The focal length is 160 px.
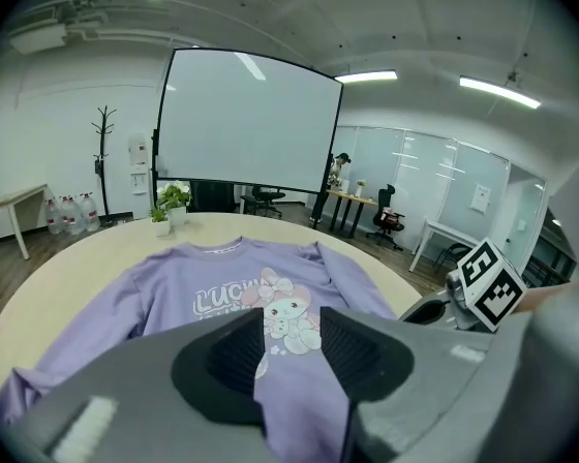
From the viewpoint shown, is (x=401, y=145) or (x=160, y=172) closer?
(x=160, y=172)

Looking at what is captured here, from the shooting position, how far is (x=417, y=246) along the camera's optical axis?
8.463 feet

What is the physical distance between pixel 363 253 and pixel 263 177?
2.664ft

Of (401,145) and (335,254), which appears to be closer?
(335,254)

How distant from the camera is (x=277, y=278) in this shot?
312 millimetres

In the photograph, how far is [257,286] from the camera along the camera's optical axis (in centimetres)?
28.6

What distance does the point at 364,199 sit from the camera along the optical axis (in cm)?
249.7

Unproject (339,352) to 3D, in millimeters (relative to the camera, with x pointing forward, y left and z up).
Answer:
(72, -28, -68)

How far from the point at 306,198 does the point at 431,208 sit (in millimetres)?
3162

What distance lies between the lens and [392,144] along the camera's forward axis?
2.676 metres

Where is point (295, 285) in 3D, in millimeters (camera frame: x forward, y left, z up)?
(293, -11, -106)

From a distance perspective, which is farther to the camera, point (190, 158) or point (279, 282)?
point (190, 158)

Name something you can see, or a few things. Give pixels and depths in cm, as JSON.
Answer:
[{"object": "purple cloth", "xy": [225, 284], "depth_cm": 27.4}]

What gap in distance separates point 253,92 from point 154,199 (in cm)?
95.7

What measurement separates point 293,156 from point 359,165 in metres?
2.900

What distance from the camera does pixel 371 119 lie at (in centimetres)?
284.3

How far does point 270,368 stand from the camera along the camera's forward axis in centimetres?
14.1

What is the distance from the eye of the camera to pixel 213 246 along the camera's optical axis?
0.381 meters
